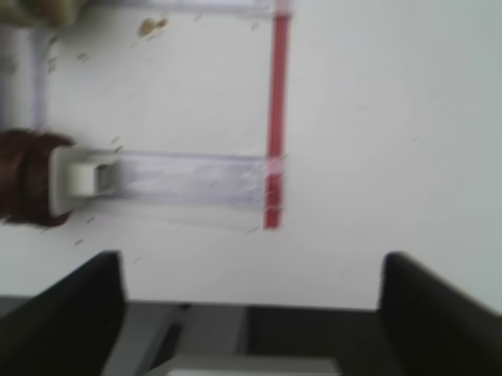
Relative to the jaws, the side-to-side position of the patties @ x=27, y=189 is 0.12 m to the left.
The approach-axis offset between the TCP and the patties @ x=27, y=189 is 0.09 m.
